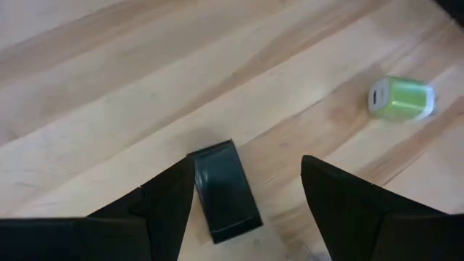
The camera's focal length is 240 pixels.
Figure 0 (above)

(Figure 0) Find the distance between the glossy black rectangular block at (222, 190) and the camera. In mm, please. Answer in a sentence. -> Judging by eye, the glossy black rectangular block at (222, 190) is 157 mm from the camera.
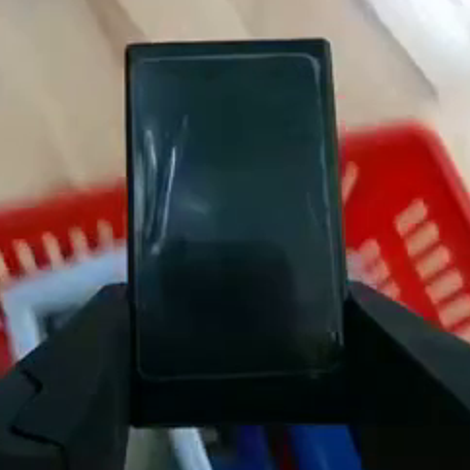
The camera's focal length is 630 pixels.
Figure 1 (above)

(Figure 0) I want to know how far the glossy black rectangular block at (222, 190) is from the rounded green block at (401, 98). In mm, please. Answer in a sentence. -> In the real scene, the glossy black rectangular block at (222, 190) and the rounded green block at (401, 98) are separated by 155 mm, point to point.
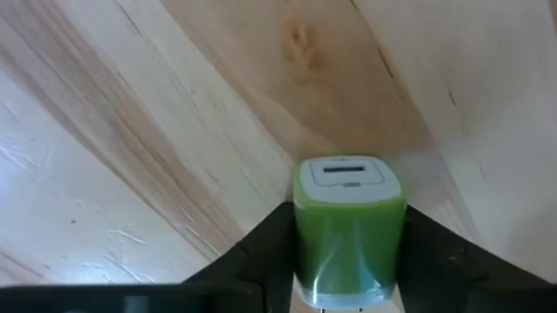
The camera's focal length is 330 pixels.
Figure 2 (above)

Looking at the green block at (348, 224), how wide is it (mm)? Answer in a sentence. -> A grasp on the green block at (348, 224) requires a jaw opening of about 27 mm.
